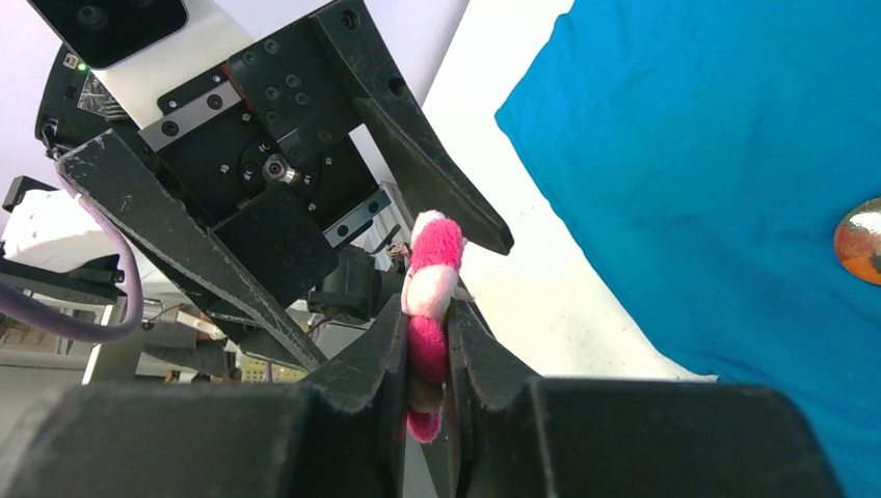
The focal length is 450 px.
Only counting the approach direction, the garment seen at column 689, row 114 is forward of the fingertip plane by 8 inches.
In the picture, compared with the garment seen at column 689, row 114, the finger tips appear lower.
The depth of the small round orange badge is 9 inches.
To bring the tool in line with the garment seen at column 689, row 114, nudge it right.
